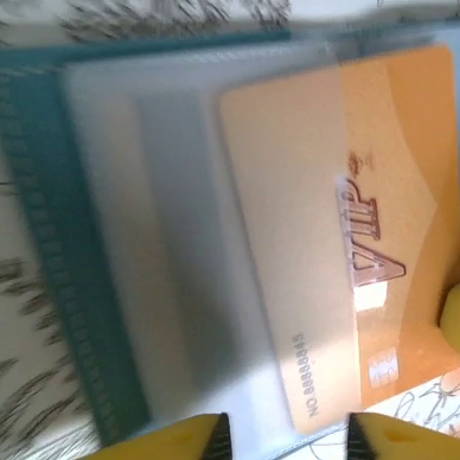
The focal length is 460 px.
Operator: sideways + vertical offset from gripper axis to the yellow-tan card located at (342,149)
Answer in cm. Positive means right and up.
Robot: +1.1, +5.0
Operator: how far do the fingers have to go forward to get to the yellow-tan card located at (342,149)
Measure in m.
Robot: 0.033
